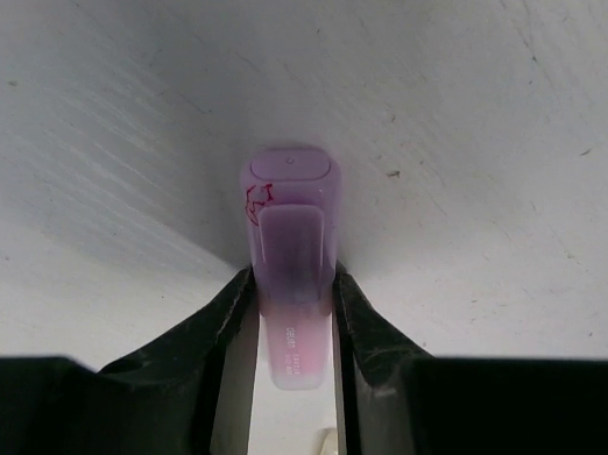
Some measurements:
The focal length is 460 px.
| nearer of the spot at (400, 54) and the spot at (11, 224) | the spot at (400, 54) |
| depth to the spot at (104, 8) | 9cm |
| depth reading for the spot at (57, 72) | 10cm |
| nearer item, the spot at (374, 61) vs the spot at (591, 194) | the spot at (374, 61) |
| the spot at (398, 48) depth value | 9cm |
